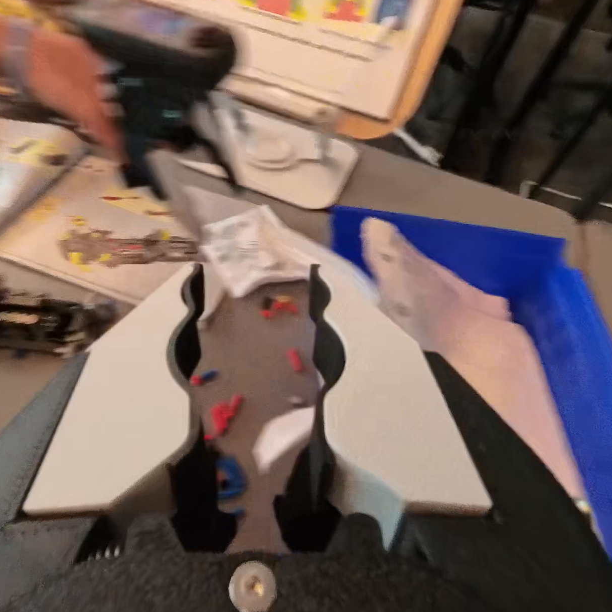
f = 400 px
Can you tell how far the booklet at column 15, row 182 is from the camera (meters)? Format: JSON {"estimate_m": 0.432}
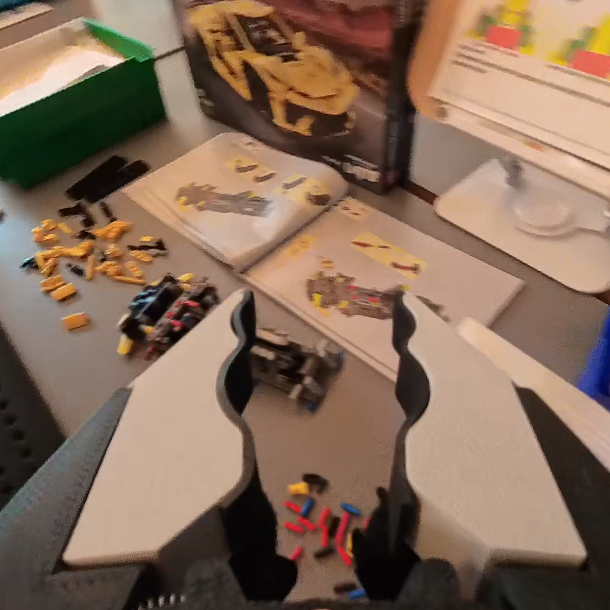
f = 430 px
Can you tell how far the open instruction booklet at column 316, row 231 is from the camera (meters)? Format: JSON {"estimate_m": 0.556}
